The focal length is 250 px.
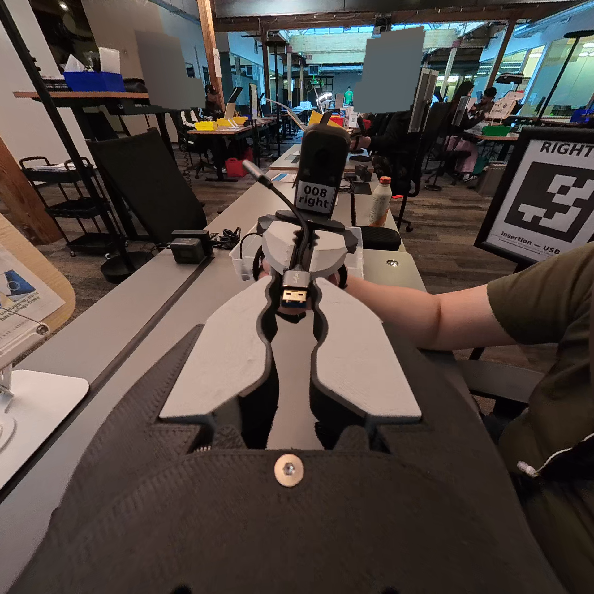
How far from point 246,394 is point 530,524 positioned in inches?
18.72

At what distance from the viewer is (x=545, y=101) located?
4.413 meters

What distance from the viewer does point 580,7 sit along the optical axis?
4110mm

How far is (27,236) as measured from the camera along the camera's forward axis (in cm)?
232.6

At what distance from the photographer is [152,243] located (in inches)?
95.42

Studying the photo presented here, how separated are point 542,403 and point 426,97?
1.845 meters

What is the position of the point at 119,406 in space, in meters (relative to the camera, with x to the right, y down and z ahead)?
(-0.047, 0.029, 0.066)

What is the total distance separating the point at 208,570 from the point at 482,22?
7.690 meters

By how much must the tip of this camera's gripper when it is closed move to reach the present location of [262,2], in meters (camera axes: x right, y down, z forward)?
(-0.626, -5.398, 4.424)

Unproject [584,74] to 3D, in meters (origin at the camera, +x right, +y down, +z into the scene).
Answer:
(4.826, -3.745, 4.187)

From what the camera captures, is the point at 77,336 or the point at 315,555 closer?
the point at 315,555

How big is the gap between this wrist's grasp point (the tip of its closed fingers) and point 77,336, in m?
0.553

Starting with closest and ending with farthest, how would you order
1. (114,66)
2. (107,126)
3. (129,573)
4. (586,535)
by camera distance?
(129,573) → (586,535) → (114,66) → (107,126)

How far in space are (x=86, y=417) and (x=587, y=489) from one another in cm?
62.6

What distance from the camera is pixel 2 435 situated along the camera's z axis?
33.1cm

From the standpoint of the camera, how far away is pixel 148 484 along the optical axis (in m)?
0.048

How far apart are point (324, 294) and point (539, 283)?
0.369m

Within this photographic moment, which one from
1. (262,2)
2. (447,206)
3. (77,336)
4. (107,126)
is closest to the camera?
(77,336)

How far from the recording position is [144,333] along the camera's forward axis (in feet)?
1.617

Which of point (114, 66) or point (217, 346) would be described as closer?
point (217, 346)

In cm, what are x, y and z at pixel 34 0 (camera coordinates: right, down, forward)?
(-476.7, -537.3, 452.0)

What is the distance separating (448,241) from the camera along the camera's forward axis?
7.952 ft

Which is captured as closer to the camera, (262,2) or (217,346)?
(217,346)

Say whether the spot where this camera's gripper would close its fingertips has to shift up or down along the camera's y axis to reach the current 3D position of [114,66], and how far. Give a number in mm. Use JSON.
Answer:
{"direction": "up", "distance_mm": 1571}

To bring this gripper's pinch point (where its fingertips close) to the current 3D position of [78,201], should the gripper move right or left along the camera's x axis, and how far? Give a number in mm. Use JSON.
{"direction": "left", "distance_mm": 1811}

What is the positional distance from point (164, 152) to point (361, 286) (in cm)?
114.3

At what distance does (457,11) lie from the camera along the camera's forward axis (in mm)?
4561
